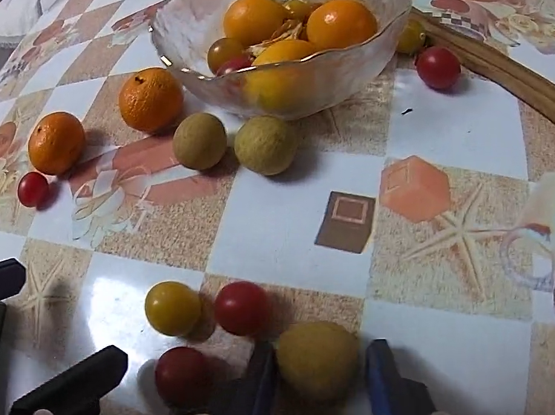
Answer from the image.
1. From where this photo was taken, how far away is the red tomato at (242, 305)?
Measured from the camera, the red tomato at (242, 305) is 125 mm away.
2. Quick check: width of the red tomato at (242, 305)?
The width across the red tomato at (242, 305) works out to 20 mm.
